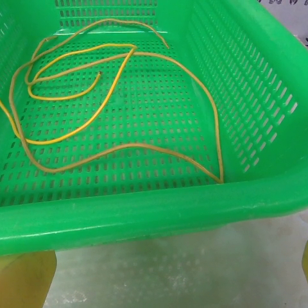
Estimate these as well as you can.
To center the bright green plastic basket at [165, 212] on the tool axis, the gripper moves zero centimetres to the left and two centimetres up.
